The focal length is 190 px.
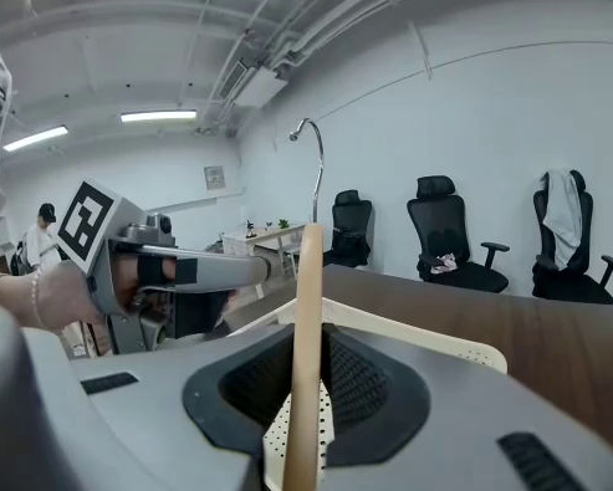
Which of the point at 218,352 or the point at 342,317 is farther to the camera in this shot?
the point at 342,317

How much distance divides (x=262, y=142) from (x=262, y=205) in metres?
1.35

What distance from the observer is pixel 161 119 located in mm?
2740

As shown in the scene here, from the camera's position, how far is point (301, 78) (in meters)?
2.23

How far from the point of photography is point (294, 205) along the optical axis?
3.17 m

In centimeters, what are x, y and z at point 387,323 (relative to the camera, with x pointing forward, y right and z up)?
(27.5, 12.8, -12.7)

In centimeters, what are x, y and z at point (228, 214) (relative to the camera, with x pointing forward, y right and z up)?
(460.3, -202.2, 78.5)

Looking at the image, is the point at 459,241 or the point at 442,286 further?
the point at 459,241

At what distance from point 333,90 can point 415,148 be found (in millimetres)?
1343

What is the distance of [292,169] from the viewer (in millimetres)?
2960

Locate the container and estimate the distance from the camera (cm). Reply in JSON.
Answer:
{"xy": [414, 336], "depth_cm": 24.3}

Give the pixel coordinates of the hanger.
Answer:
[305, 341]

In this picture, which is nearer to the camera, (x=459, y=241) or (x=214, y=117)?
(x=459, y=241)

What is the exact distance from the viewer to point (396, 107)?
147.5 cm

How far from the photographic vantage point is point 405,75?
1.26m

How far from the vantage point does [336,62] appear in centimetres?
174.4

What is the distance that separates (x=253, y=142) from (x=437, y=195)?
3.81 m

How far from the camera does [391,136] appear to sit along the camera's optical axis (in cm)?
162.7

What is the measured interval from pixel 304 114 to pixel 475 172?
7.738ft
